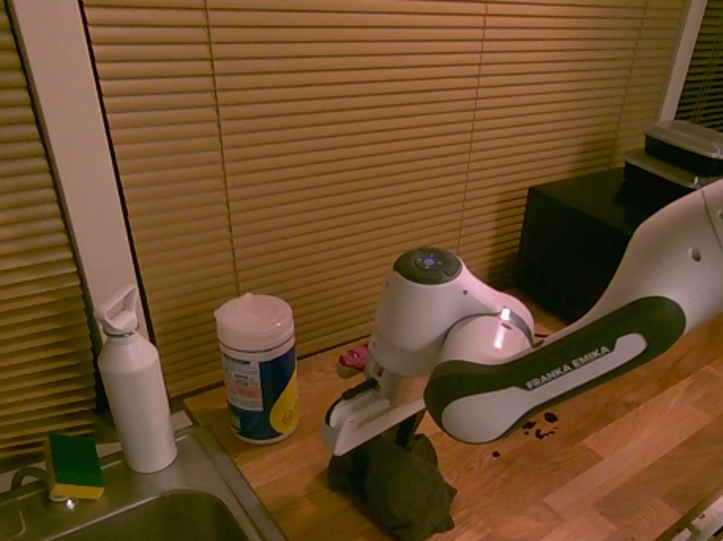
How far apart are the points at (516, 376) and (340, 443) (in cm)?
26.4
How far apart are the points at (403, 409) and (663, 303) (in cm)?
37.2
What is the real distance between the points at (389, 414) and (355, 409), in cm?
6.8
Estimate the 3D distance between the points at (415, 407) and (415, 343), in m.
0.17
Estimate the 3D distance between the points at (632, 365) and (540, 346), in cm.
8.2
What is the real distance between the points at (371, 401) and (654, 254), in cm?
35.6
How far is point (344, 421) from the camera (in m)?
0.72
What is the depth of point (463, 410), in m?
0.60
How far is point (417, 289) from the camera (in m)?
0.64
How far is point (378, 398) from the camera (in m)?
0.74
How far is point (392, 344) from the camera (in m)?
0.69
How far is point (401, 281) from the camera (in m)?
0.65
